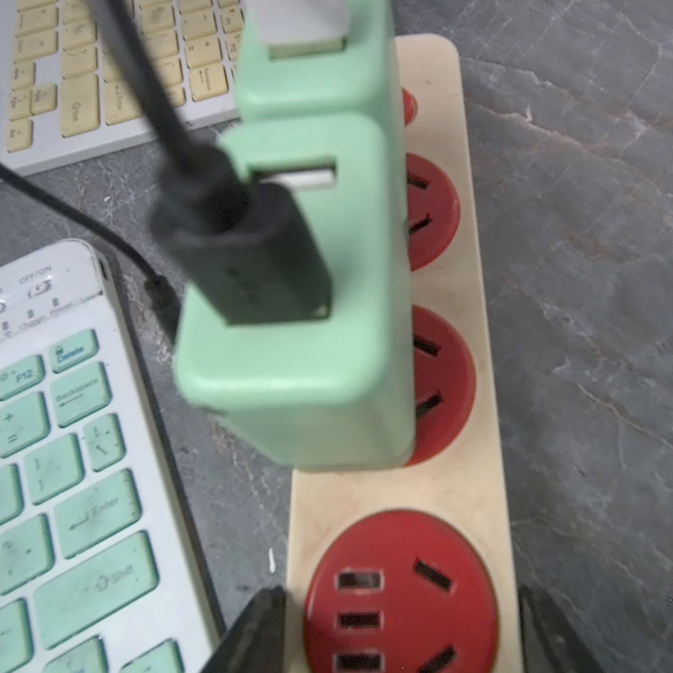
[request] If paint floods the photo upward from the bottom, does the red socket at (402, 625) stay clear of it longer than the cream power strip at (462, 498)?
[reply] No
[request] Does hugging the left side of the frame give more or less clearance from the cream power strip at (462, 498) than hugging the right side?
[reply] More
